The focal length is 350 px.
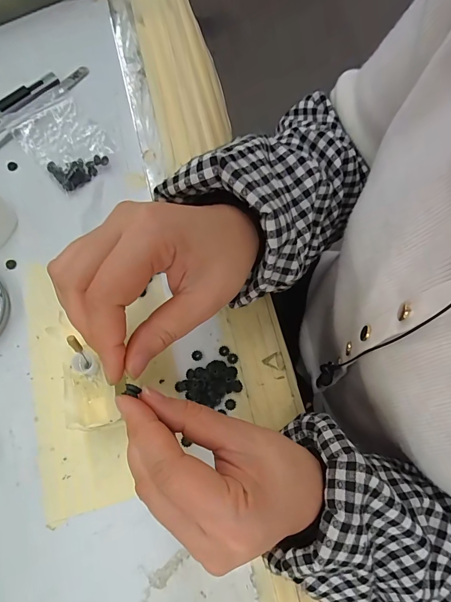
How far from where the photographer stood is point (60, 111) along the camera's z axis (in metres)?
0.349

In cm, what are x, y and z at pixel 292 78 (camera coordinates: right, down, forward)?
(29.4, -96.7, 180.1)

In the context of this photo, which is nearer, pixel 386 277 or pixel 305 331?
pixel 386 277

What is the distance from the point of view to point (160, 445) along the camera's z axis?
0.474ft

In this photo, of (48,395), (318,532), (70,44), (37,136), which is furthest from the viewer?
(70,44)

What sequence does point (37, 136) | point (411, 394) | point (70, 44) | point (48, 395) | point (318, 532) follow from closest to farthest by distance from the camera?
point (318, 532)
point (411, 394)
point (48, 395)
point (37, 136)
point (70, 44)

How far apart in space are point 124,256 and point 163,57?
0.940ft

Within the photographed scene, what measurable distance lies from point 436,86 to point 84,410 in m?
0.276

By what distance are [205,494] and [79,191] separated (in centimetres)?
28.2

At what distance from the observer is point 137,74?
0.374 metres

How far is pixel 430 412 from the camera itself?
0.193 m

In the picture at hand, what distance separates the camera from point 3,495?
22.4 centimetres

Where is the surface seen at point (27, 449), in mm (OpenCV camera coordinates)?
(-148, 112, 237)

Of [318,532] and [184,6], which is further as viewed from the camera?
[184,6]

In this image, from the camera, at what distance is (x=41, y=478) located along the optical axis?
0.755 feet

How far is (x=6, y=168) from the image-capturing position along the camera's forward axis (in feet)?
1.082

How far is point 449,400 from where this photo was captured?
0.603ft

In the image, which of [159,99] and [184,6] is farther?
[184,6]

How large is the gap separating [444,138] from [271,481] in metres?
0.195

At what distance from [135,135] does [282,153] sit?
6.27 inches

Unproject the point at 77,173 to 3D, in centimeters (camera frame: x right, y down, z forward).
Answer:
(-12.8, -10.3, 31.7)

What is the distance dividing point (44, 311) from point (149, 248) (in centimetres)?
16.2

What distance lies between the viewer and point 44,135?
34.1 centimetres
